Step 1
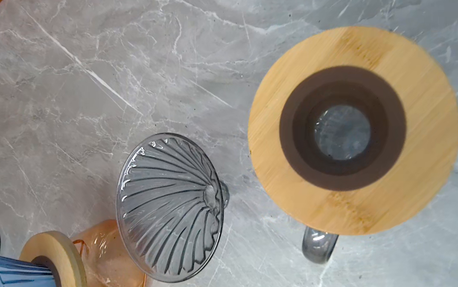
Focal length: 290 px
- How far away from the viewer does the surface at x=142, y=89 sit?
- 360 mm
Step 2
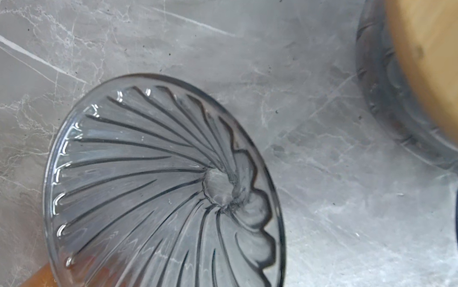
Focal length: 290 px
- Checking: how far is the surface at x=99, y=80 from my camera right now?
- 217 mm
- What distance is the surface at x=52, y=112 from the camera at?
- 236 mm
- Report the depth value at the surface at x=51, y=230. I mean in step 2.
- 125 mm
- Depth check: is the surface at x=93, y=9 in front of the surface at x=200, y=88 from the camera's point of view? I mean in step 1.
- no
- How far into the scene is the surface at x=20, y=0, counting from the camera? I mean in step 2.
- 241 mm
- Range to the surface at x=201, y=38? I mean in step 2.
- 184 mm
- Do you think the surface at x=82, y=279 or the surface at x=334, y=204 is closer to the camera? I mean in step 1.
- the surface at x=334, y=204
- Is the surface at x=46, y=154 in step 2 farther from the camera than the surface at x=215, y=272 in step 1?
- no
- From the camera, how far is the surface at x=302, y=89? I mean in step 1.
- 160 mm
